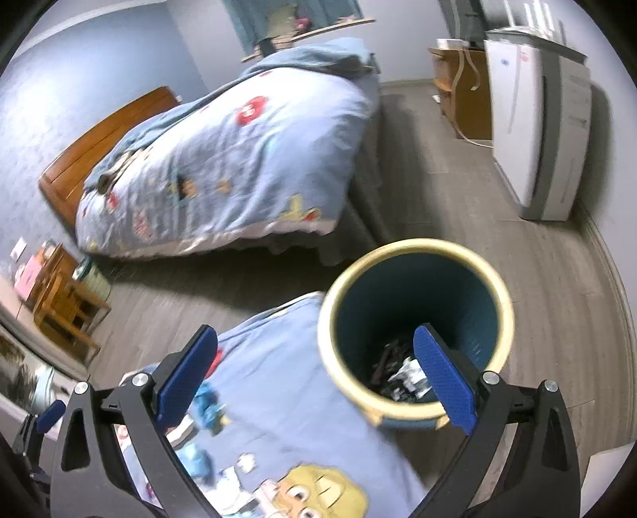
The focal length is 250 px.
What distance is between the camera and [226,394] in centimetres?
32.5

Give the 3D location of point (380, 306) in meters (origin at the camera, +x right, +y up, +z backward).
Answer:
(0.119, -0.081, -0.430)

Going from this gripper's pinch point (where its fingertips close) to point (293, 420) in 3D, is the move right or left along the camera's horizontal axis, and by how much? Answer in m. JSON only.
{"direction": "left", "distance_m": 0.030}

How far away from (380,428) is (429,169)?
99.1 cm

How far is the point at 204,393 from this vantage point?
334 millimetres

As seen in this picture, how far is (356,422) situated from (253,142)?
46.9cm

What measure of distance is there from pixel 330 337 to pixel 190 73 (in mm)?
3591

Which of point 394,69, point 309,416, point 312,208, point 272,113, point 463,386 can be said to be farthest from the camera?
point 394,69

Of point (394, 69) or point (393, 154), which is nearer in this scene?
point (393, 154)

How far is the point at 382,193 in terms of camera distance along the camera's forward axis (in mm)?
905

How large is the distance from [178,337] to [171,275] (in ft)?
1.25

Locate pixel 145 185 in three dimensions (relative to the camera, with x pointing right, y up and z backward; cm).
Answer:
(-56.2, 25.1, -64.5)

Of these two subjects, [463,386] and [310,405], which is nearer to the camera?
[463,386]

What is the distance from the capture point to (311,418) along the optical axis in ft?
0.88

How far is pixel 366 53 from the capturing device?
0.81 m

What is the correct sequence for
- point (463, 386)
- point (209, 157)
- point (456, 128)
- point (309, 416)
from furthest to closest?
1. point (456, 128)
2. point (209, 157)
3. point (309, 416)
4. point (463, 386)

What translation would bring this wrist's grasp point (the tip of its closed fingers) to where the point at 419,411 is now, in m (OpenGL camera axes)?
(0.110, -0.124, -0.080)

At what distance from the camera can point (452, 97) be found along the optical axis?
0.87 metres

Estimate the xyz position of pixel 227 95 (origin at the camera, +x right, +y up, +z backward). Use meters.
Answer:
(-0.225, 0.428, -0.497)

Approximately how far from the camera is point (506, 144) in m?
0.60

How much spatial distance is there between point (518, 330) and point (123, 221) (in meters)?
1.40

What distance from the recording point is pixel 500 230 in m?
0.61

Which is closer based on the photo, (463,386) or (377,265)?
(463,386)

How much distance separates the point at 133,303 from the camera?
1.02 meters

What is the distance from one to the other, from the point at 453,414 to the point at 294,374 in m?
0.28

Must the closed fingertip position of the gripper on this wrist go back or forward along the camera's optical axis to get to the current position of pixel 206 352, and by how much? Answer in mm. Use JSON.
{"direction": "back", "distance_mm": 36}

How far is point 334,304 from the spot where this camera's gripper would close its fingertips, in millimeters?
216
